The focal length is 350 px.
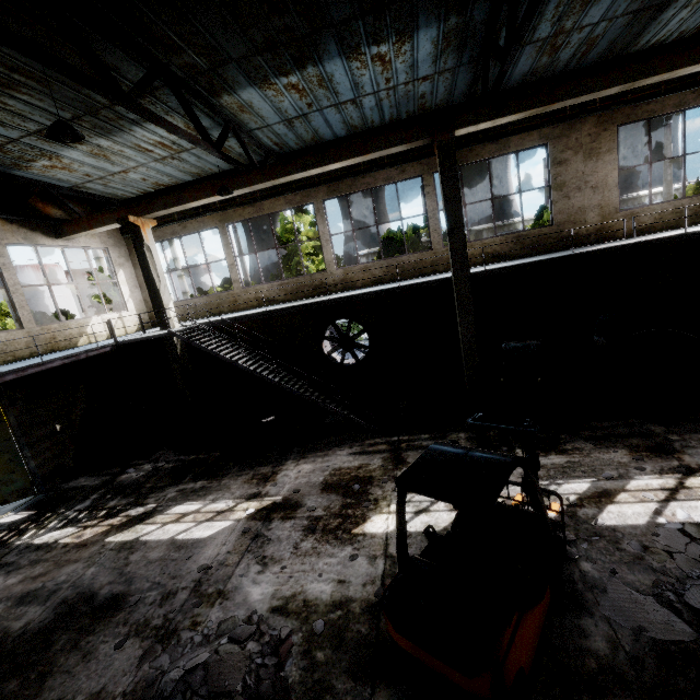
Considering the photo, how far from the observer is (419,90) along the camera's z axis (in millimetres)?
10375

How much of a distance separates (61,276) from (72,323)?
6943cm

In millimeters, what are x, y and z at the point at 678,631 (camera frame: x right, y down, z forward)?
(3782, 3241, 4027)

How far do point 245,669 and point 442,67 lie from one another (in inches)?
517

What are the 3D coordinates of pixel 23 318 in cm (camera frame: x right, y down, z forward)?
(-1009, -96, 1082)

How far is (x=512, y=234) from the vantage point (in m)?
12.3

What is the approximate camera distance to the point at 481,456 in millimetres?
4047

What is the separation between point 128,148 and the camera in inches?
413

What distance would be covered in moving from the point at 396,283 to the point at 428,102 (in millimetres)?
5789

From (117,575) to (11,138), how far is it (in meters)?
10.8

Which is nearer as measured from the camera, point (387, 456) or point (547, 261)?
point (387, 456)

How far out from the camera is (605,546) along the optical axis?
5.28 m

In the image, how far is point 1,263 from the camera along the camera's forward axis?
34.3 feet

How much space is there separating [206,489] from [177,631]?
4.10 m

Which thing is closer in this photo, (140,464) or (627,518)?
(627,518)

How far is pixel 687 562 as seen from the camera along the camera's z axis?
189 inches

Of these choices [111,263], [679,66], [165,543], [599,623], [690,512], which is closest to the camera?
[599,623]

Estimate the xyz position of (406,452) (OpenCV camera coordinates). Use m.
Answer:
(1.45, 2.64, 9.04)

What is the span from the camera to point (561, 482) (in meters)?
6.81

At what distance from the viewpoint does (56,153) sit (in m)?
10.0

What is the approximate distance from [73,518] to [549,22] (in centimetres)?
1704

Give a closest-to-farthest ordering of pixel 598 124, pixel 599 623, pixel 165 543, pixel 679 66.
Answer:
pixel 599 623 < pixel 165 543 < pixel 679 66 < pixel 598 124
